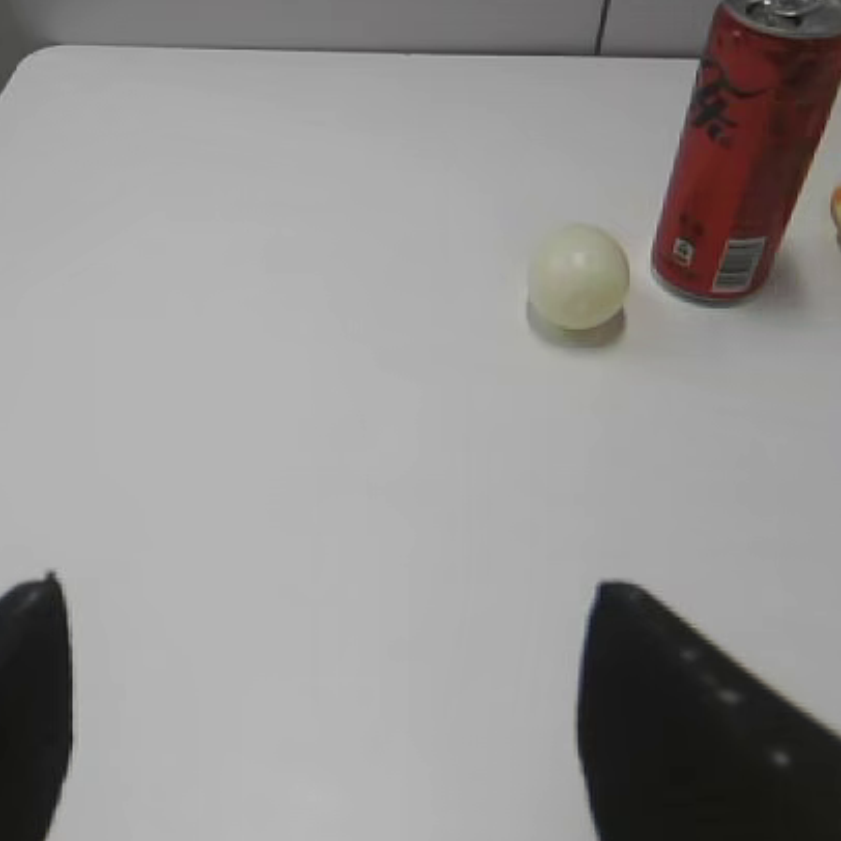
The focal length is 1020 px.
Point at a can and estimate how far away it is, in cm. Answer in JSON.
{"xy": [784, 34], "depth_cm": 39.8}
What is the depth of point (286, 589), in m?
0.392
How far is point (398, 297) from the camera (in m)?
0.509
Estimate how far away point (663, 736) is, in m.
0.095
